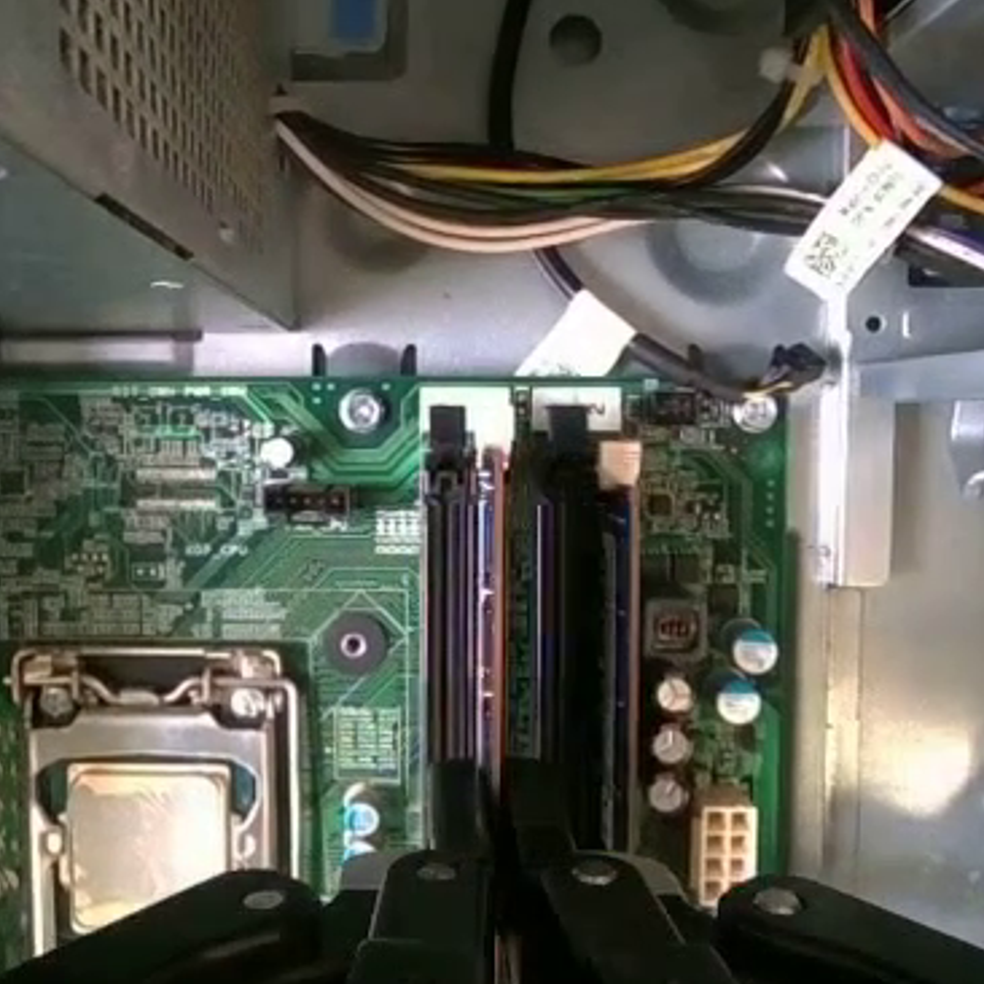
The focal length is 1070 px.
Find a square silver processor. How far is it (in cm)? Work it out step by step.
Position in the image: (149, 824)
Edges: (68, 846), (229, 846)
Span in pixels = 229 - 68 = 161 px
True span ≈ 3.0 cm
Depth = focal length × true span / span in pixels = 1070 × 3.0 / 161 = 19.9 cm
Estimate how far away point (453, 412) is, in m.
0.180
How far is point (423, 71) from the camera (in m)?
0.202
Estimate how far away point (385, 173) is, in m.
0.184
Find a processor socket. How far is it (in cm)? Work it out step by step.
Position in the image: (159, 746)
Edges: (30, 802), (300, 780)
Span in pixels = √((300 - 30)² + (802 - 780)²) = 271 px
True span ≈ 5.1 cm
Depth = focal length × true span / span in pixels = 1070 × 5.1 / 271 = 20.1 cm
